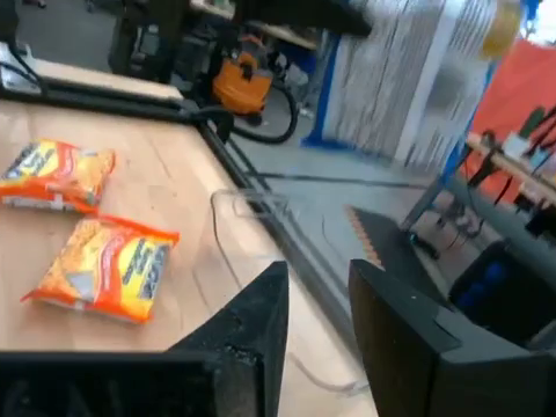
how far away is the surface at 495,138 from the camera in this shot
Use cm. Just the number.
254.7

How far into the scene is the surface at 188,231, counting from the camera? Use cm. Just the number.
51.7

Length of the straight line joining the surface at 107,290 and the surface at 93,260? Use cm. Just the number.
3.9

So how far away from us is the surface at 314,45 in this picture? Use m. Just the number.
3.565

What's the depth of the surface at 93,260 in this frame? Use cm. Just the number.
37.5

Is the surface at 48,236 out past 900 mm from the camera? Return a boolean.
False

